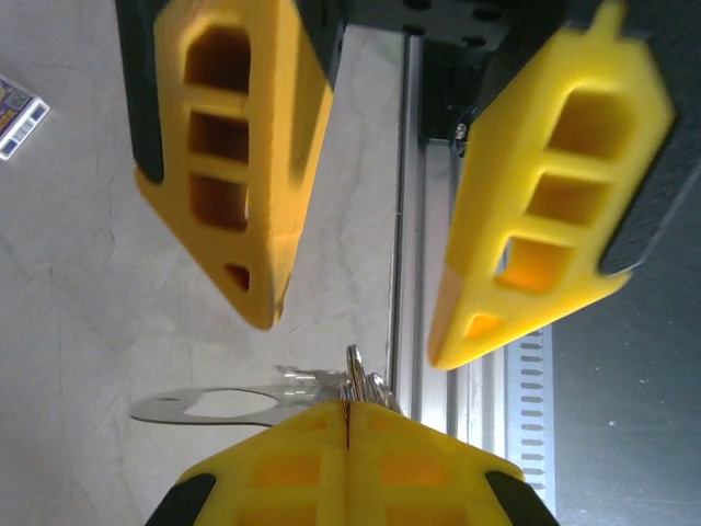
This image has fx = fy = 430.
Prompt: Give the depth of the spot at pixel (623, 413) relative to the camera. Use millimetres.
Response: It's 354 mm away.

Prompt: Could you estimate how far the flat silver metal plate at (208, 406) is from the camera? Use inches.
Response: About 13.2 in from the camera.

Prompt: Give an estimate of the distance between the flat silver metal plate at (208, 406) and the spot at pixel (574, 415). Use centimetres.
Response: Approximately 29.7 cm.

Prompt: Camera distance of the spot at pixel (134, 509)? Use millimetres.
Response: 317 mm from the camera.

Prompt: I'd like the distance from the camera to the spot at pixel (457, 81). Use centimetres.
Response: Looks like 39.2 cm.

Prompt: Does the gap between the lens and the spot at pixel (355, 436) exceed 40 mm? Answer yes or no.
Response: Yes.

